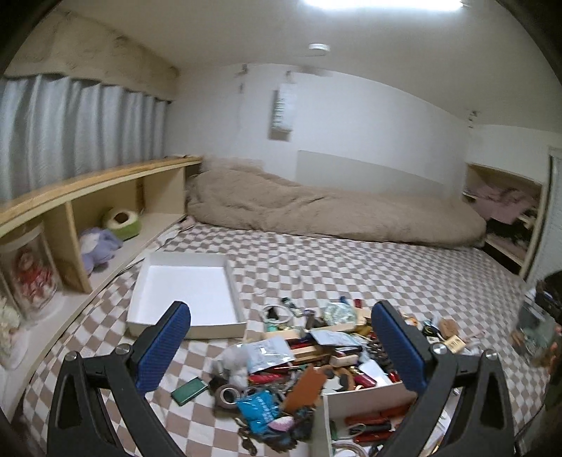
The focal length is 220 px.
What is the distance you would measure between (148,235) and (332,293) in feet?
2.379

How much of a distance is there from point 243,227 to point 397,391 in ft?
2.970

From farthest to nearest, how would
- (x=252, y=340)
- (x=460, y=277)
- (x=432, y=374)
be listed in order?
1. (x=460, y=277)
2. (x=252, y=340)
3. (x=432, y=374)

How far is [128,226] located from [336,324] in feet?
2.509

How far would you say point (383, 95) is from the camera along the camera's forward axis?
3.416 feet

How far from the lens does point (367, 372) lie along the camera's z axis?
0.349 metres

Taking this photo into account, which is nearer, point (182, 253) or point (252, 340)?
point (252, 340)

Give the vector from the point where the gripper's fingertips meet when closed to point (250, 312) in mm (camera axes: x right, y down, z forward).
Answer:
(-73, 151, 408)

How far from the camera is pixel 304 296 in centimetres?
62.9

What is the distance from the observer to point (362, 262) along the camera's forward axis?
852 mm

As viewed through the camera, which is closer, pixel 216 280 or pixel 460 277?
pixel 216 280

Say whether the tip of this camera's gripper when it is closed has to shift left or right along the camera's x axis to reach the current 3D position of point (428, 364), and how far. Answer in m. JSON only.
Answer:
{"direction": "right", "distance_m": 0.056}

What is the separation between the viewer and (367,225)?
41.18 inches

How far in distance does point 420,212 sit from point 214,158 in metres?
1.239

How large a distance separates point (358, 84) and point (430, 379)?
1.492 metres

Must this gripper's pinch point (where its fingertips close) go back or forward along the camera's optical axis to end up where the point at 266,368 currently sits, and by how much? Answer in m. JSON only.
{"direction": "forward", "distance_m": 0.224}

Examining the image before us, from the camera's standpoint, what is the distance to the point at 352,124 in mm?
1139

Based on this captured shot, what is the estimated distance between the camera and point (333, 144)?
47.05 inches

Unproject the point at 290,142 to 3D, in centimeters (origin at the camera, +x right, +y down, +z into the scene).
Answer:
(6.9, -59.0, 119.9)

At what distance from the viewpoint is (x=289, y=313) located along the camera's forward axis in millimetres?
557

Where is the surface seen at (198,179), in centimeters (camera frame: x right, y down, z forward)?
(-41.5, -31.6, 102.7)

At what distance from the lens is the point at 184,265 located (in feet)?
2.138

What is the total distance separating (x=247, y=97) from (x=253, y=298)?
1.146 metres

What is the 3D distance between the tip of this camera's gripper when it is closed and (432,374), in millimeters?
97

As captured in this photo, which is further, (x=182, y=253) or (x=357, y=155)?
(x=357, y=155)

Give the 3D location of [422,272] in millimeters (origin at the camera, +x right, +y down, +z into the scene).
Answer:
(638, 138, 800)

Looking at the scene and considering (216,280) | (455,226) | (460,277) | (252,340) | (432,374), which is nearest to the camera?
(432,374)
